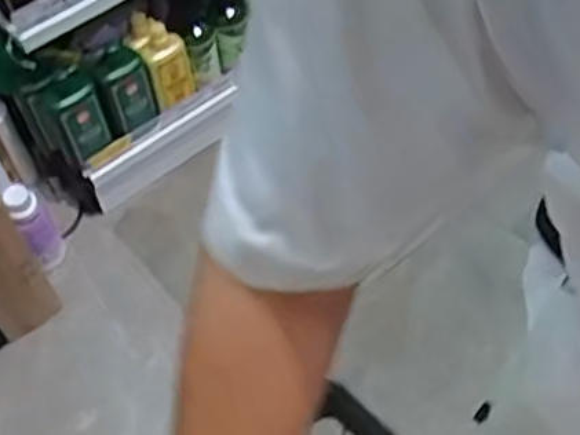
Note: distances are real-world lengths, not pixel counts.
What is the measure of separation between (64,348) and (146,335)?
161 millimetres

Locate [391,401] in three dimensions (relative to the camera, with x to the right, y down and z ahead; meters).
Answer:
(0.179, 0.322, 1.386)

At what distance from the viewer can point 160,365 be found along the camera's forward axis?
4.786 feet

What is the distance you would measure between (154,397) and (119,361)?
0.309 ft

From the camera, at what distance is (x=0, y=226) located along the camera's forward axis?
132.0 cm

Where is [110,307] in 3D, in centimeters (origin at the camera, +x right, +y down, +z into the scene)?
(-34.7, 17.5, 152.7)

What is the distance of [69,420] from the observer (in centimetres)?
140.1

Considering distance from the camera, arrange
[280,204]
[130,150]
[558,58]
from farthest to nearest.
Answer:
[130,150]
[280,204]
[558,58]

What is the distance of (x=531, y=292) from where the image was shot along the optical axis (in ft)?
2.132

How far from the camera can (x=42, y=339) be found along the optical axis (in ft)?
4.955

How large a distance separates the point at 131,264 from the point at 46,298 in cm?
17.1

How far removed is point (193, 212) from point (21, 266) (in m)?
0.344

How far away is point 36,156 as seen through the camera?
66.59 inches

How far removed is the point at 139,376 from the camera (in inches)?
56.93

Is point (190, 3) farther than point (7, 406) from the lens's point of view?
Yes

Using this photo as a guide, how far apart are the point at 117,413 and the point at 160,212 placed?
393mm

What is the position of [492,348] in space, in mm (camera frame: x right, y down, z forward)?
(365, 237, 1424)

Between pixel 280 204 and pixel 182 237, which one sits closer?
pixel 280 204

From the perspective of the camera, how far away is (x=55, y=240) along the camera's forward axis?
62.09 inches

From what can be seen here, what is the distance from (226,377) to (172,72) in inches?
50.48

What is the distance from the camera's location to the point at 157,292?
4.951 feet

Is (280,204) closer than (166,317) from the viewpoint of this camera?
Yes

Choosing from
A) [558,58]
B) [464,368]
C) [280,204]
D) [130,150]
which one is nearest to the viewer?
[558,58]
